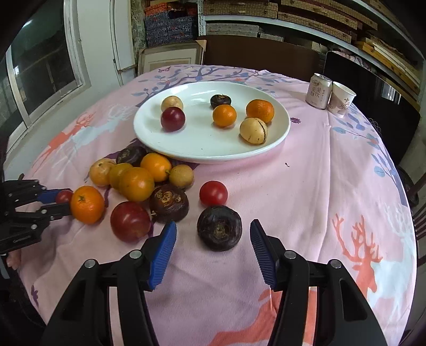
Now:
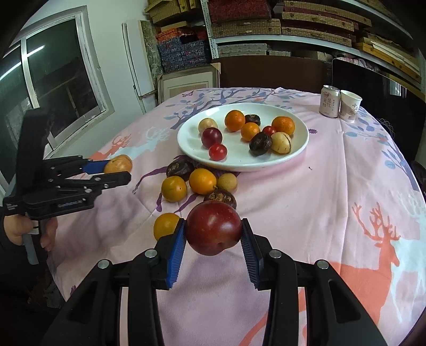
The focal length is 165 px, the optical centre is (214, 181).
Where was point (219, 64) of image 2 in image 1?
[204, 41]
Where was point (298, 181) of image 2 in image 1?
[269, 180]
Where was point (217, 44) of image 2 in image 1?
[206, 22]
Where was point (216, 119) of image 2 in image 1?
[182, 98]
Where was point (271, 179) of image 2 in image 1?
[237, 174]
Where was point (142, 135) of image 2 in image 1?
[106, 113]
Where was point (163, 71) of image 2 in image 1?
[146, 45]
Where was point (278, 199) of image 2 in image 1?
[242, 202]
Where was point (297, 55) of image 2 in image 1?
[290, 42]
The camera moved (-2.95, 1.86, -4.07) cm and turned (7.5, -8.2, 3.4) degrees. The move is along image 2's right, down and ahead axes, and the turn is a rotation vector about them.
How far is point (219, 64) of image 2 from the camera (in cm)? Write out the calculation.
Match in image 1: (204, 41)
Lens distortion: too large to triangulate
Estimated depth ~ 105.0 cm
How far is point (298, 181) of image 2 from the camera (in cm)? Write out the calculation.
Match in image 1: (269, 180)
Lens distortion: too large to triangulate
Estimated depth ~ 22.3 cm
